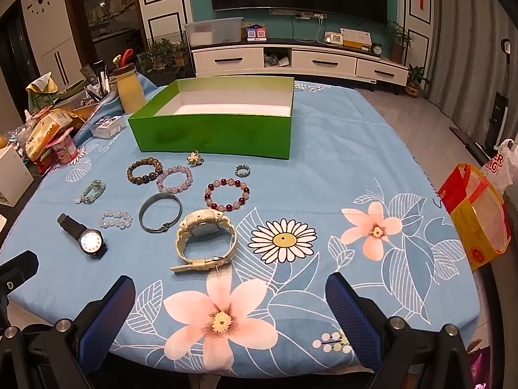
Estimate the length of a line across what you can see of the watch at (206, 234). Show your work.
Actual span ≈ 6.2 cm
Edges: (200, 270), (211, 209)
Apparent span = √((211 − 200)² + (270 − 209)²) = 62 px
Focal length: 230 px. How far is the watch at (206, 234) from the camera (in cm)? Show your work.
Depth = focal length × actual span ÷ apparent span = 230 × 6.2 ÷ 62 = 23.0 cm
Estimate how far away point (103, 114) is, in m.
0.487
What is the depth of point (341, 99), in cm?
48.6
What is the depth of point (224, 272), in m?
0.227
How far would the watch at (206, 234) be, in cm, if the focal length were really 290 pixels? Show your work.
Depth = focal length × actual span ÷ apparent span = 290 × 6.2 ÷ 62 = 29.0 cm
